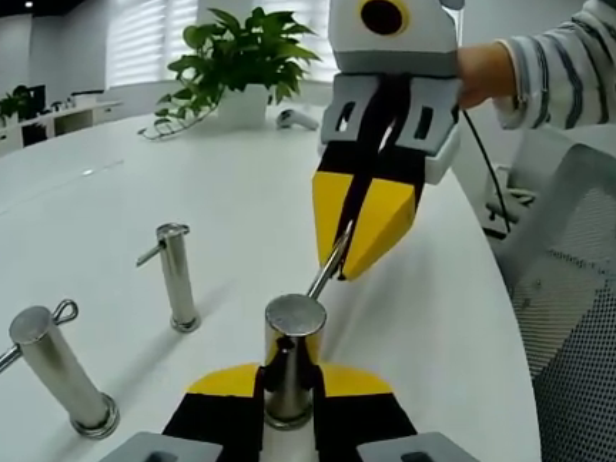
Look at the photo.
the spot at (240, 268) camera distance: 222 mm
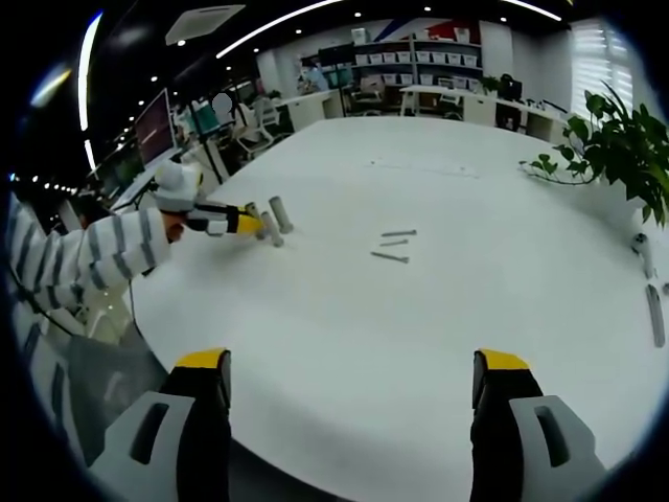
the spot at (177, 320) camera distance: 276 mm
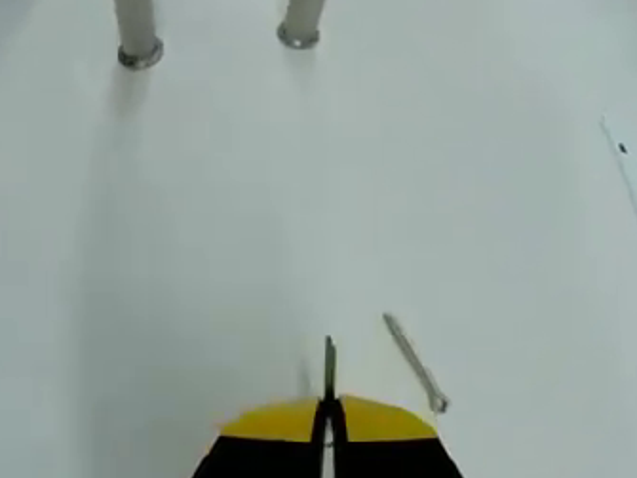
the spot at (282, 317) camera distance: 167 mm
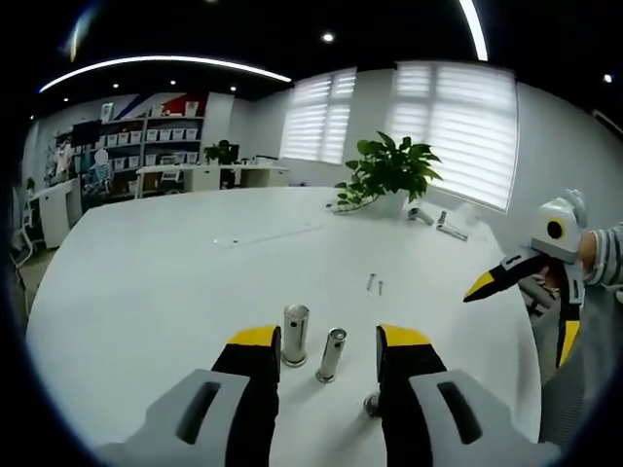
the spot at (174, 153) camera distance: 3223 mm
